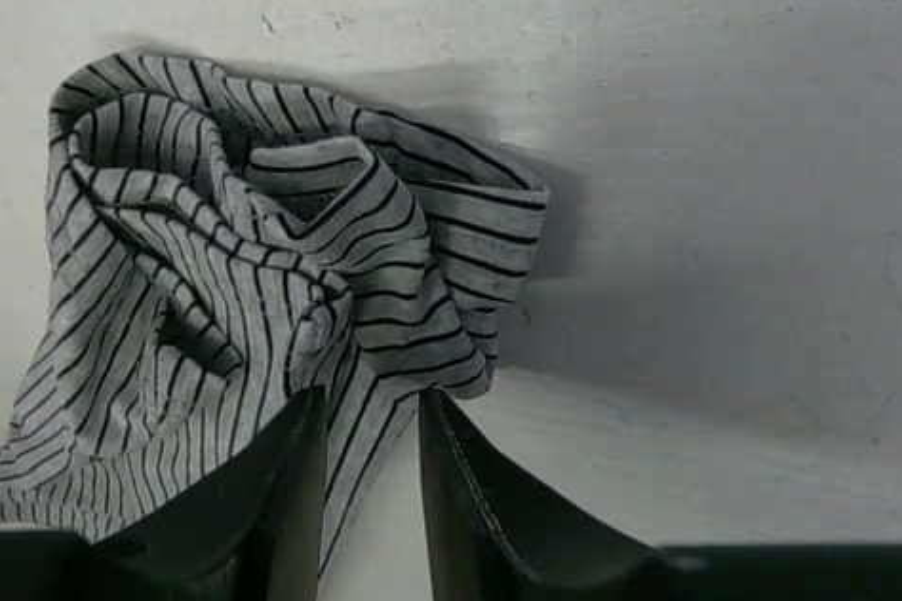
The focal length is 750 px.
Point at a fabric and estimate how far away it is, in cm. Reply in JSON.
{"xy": [263, 240], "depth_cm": 14.2}
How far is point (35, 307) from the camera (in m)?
0.25
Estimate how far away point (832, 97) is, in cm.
10.2
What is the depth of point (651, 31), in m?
0.11
